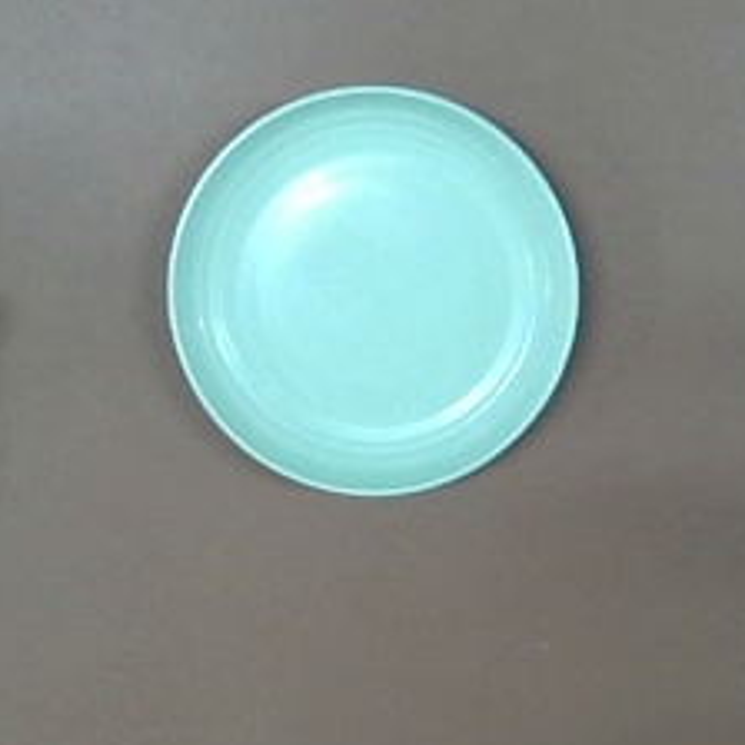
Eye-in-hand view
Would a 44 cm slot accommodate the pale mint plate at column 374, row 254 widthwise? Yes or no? yes
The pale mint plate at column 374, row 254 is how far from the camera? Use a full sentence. From where the picture was taken, the pale mint plate at column 374, row 254 is about 64.0 cm away.
